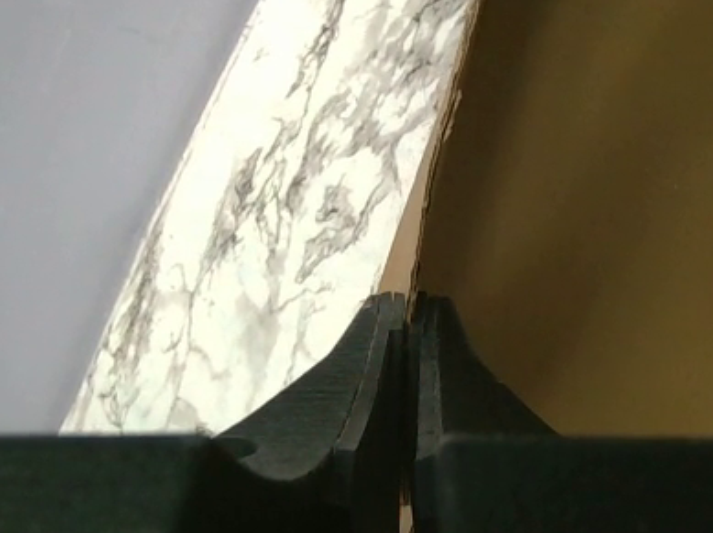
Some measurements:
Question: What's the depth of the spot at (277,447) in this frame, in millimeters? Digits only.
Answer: 75

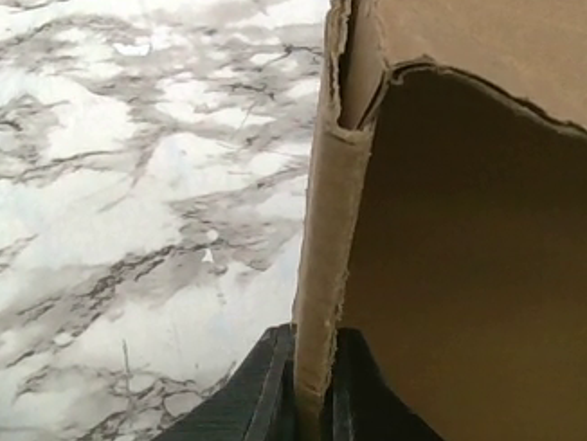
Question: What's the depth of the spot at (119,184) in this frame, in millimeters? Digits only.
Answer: 288

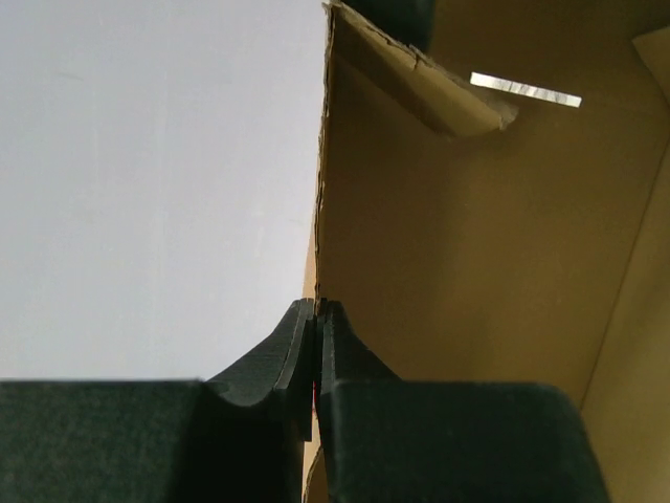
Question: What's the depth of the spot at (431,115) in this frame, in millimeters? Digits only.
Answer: 165

